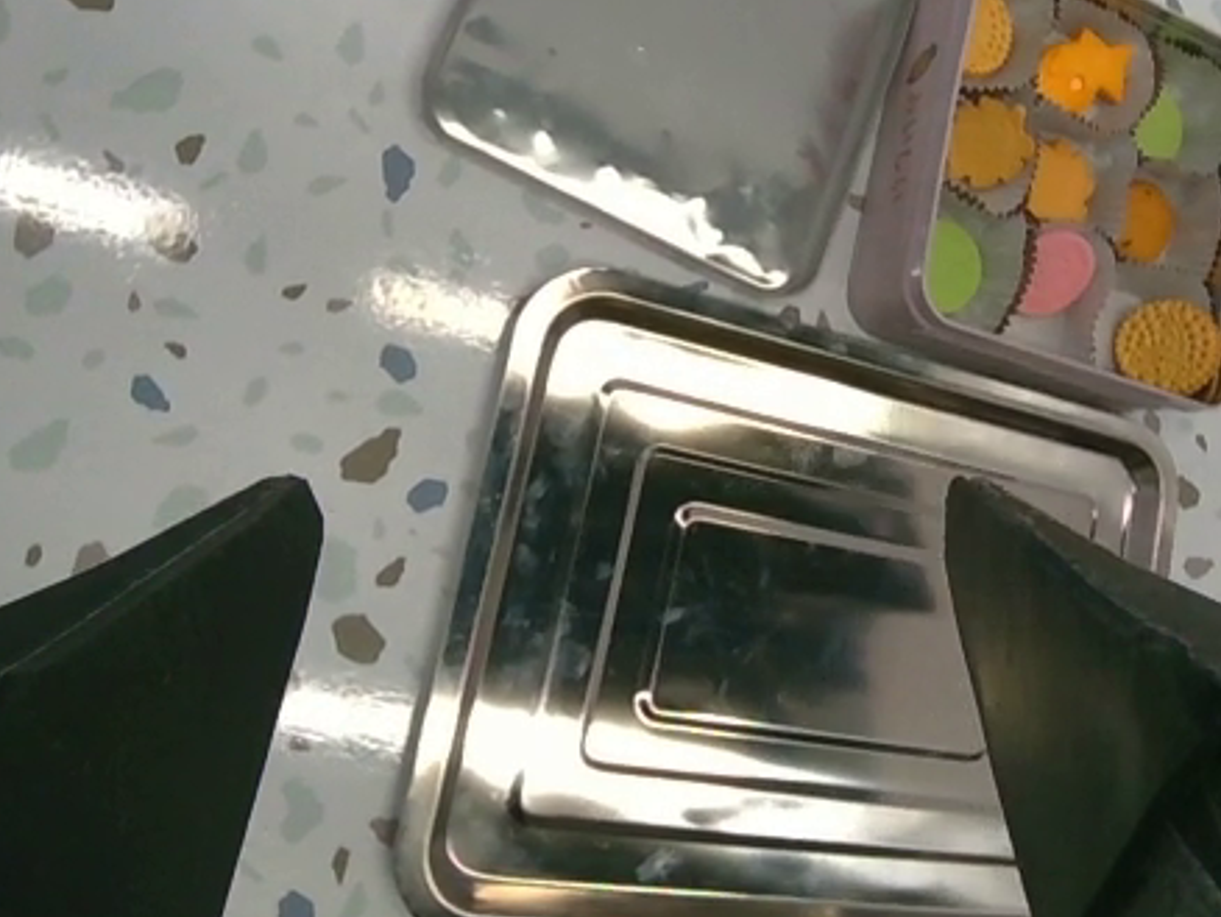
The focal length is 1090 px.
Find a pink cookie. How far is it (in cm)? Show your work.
Position in the image: (1063, 255)
Edge pixels: (1049, 315), (1071, 231)
Size in the image = √((1071 - 1049)² + (315 - 231)²) = 87 px
Actual size ≈ 4.0 cm
Depth = focal length × actual size / size in the image = 1090 × 4.0 / 87 = 50.1 cm
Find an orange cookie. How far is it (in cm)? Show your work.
Position in the image: (1166, 341)
Edge pixels: (1157, 383), (1184, 301)
Size in the image = √((1184 - 1157)² + (383 - 301)²) = 86 px
Actual size ≈ 4.3 cm
Depth = focal length × actual size / size in the image = 1090 × 4.3 / 86 = 54.5 cm
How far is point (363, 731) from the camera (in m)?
0.396
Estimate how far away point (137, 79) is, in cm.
38.5
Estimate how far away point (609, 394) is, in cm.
44.3
